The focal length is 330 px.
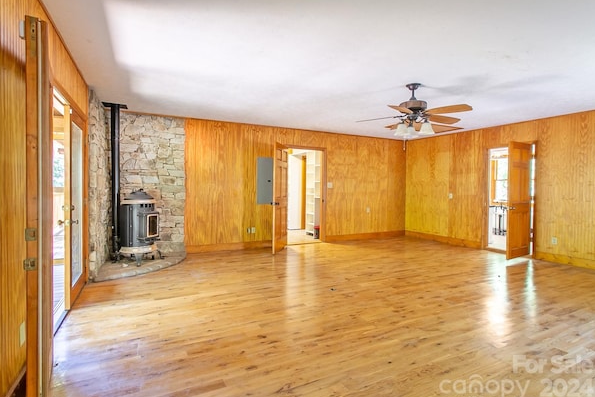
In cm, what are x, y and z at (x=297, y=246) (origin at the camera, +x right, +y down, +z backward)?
(0, 102, -694)

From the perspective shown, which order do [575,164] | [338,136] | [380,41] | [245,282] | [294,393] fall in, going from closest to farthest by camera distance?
[294,393] < [380,41] < [245,282] < [575,164] < [338,136]

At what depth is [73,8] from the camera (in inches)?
92.2

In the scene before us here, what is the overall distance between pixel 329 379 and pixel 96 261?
3616mm

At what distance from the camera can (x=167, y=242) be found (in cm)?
589

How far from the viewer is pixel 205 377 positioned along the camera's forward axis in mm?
2190

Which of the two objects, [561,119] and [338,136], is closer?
[561,119]

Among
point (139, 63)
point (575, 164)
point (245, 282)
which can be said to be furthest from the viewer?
point (575, 164)

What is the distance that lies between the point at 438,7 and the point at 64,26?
285 cm

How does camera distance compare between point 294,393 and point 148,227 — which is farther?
point 148,227

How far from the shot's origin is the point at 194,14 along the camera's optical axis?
2402 millimetres

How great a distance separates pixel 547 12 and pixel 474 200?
525 cm

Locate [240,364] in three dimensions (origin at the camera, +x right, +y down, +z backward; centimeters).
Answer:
(-41, 120, -235)

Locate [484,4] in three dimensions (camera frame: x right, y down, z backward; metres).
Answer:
(1.27, -1.32, -2.24)

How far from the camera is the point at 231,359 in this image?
95.2 inches

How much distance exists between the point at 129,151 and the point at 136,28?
11.3ft

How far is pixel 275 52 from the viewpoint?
304 cm

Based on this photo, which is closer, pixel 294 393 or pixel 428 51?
pixel 294 393

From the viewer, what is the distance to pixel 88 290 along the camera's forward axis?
12.7 feet

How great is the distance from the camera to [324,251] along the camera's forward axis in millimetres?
6426

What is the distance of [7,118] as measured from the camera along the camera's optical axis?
1818 millimetres

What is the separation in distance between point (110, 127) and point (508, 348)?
5.82 m

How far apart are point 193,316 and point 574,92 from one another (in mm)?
5321
